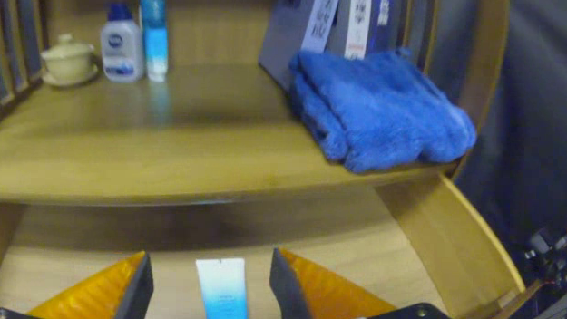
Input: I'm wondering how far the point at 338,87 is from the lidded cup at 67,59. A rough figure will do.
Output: 367 mm
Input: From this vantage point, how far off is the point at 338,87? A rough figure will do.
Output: 278 mm
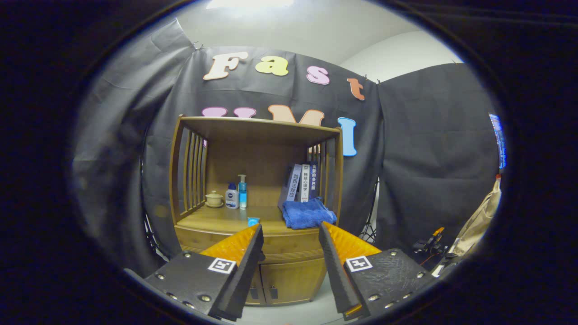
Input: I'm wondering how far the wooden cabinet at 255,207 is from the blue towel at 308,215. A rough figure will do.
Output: 334 mm
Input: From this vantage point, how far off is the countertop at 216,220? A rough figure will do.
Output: 465 mm
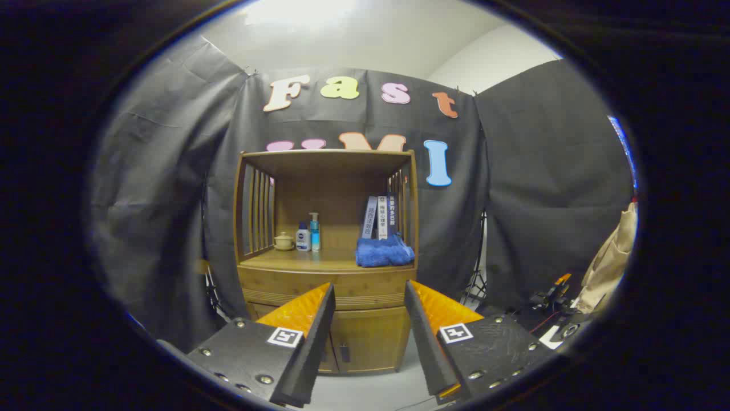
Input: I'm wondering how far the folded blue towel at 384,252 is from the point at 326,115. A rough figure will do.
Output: 895 mm
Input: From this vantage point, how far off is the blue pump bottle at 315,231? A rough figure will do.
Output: 773 mm
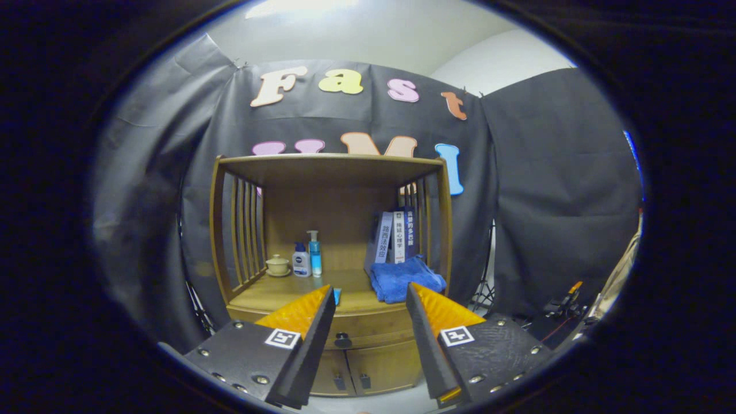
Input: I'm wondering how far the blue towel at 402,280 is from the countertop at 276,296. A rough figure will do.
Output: 340 mm
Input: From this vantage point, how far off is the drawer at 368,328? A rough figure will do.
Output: 357 mm
